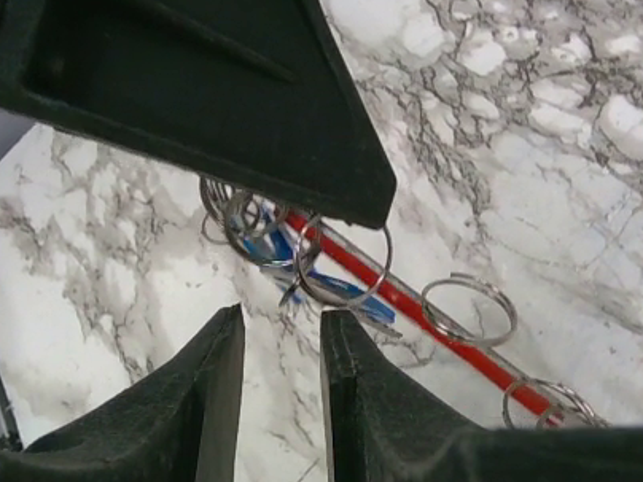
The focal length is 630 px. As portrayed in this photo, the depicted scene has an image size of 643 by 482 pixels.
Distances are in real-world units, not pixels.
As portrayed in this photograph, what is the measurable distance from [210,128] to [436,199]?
0.712 feet

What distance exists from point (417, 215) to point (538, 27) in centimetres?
12.1

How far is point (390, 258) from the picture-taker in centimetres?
31.4

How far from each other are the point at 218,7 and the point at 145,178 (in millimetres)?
332

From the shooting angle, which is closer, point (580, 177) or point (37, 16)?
point (37, 16)

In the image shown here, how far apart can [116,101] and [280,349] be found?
233mm

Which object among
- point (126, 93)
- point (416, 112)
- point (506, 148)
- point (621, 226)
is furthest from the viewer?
point (416, 112)

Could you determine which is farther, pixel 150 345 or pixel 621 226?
pixel 150 345

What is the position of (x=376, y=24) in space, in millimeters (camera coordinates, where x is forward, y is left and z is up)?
(389, -34, 134)

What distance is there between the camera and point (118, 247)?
1.367 feet

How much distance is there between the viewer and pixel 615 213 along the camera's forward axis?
0.277 metres

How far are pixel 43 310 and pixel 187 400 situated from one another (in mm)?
380

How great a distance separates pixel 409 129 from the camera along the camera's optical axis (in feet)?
1.133

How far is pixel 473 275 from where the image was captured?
295mm

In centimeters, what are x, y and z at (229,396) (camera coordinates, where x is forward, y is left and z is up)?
(11.7, 1.7, -2.9)

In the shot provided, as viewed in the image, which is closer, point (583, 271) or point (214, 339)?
point (214, 339)

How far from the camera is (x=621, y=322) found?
25.8 centimetres

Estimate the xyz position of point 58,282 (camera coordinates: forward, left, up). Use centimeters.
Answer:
(43.1, 18.3, -2.9)

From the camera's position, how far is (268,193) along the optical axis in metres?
0.126

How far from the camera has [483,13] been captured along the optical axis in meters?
0.354

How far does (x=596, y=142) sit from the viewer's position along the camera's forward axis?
0.293 m

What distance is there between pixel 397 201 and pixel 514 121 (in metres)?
0.071

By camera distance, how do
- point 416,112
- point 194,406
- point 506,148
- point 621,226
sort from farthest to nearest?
1. point 416,112
2. point 506,148
3. point 621,226
4. point 194,406
